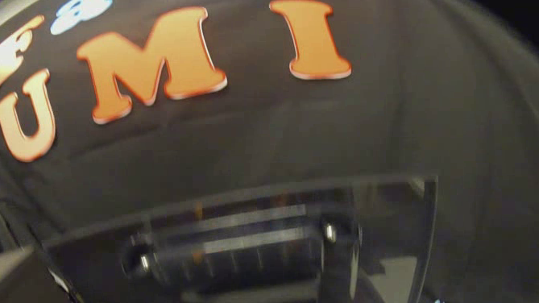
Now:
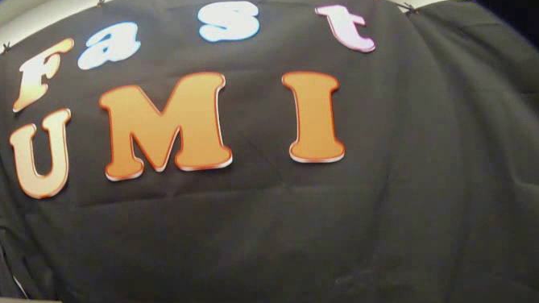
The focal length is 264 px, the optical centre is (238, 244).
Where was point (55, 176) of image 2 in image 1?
[43, 135]
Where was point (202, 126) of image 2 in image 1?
[189, 54]
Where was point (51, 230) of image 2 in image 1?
[49, 188]
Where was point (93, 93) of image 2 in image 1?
[69, 48]
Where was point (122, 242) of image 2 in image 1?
[122, 186]
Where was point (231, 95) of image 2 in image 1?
[216, 23]
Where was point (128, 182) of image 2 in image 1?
[118, 122]
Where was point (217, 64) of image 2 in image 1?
[196, 0]
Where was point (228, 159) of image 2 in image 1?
[222, 81]
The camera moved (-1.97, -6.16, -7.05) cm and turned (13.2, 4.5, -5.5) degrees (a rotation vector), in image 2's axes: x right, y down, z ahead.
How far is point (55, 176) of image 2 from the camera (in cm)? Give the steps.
In image 1: (43, 135)
Lens distortion: too large to triangulate
Depth ≈ 73.5 cm
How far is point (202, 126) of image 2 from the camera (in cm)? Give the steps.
In image 1: (189, 54)
Lens distortion: too large to triangulate
Depth ≈ 66.6 cm
